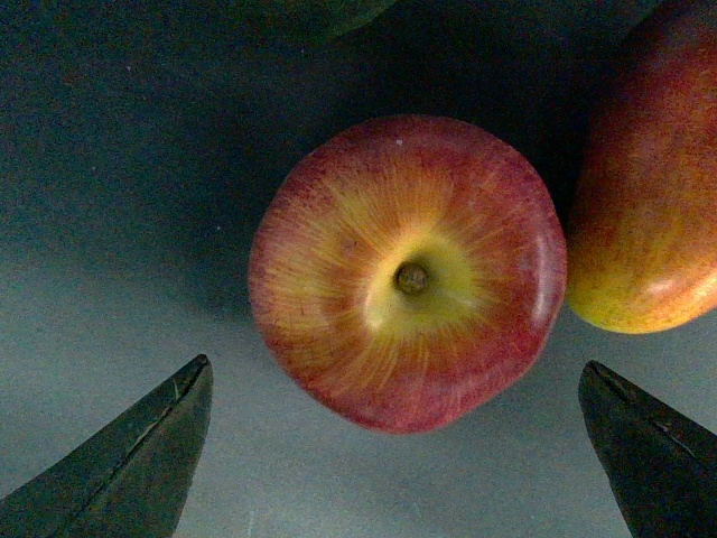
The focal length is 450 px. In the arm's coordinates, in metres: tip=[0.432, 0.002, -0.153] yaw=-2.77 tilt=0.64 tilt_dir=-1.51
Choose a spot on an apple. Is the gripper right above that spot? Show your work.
Apple: pixel (408, 275)
Spot straight below the gripper: (393, 374)
Gap right in the image ~ 0.001 m
Gap up in the image ~ 0.022 m
Image right, in the arm's axes = (cos(yaw), sin(yaw)) = (cos(-2.77), sin(-2.77)) = (-0.932, -0.363)
Image up, in the arm's axes = (-sin(yaw), cos(yaw)) = (0.363, -0.932)
Move = gap right * image right + gap up * image up = 0.001 * (-0.932, -0.363) + 0.022 * (0.363, -0.932) = (0.007, -0.021) m
New position = tip + move = (0.432, 0.002) + (0.007, -0.021) = (0.439, -0.019) m
Length of the move = sqrt(0.007**2 + (-0.021)**2) = 0.022 m
Lined up (within 0.02 m)? 0.022 >= 0.02, so no
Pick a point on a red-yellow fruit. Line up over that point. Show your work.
Red-yellow fruit: pixel (651, 191)
Spot straight below the gripper: (393, 374)
Gap right in the image ~ 0.076 m
Gap up in the image ~ 0.049 m
Image right, in the arm's axes = (cos(yaw), sin(yaw)) = (cos(-2.77), sin(-2.77)) = (-0.932, -0.363)
Image up, in the arm's axes = (-sin(yaw), cos(yaw)) = (0.363, -0.932)
Move = gap right * image right + gap up * image up = 0.076 * (-0.932, -0.363) + 0.049 * (0.363, -0.932) = (-0.053, -0.073) m
New position = tip + move = (0.432, 0.002) + (-0.053, -0.073) = (0.379, -0.071) m
Length of the move = sqrt((-0.053)**2 + (-0.073)**2) = 0.090 m
Lined up before moving (within 0.02 m)? 0.090 >= 0.02, so no
